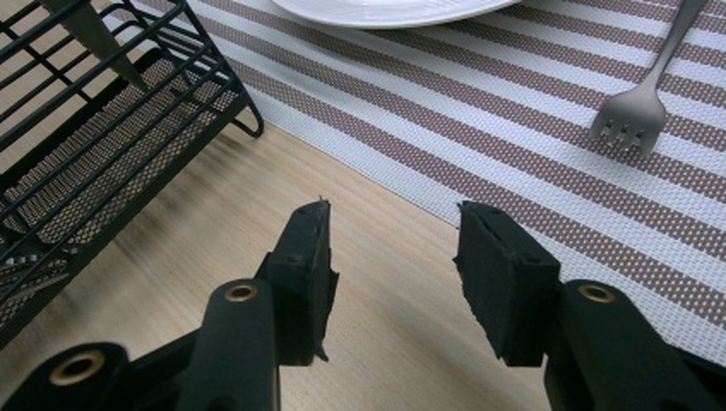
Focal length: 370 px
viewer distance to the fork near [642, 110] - 16 centimeters
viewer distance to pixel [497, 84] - 18 centimeters
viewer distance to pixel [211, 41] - 15 centimeters
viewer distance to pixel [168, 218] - 18 centimeters
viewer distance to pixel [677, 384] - 5 centimeters
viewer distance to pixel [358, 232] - 16 centimeters
